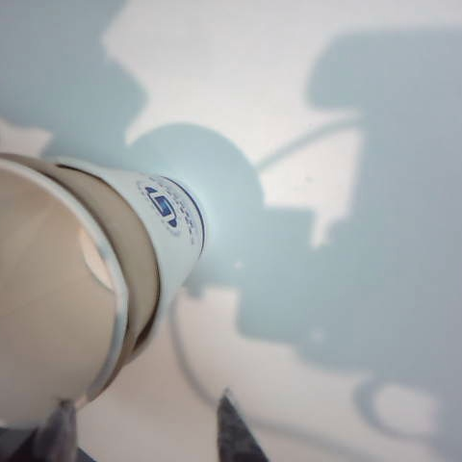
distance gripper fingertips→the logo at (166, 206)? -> Around 7.4 cm.
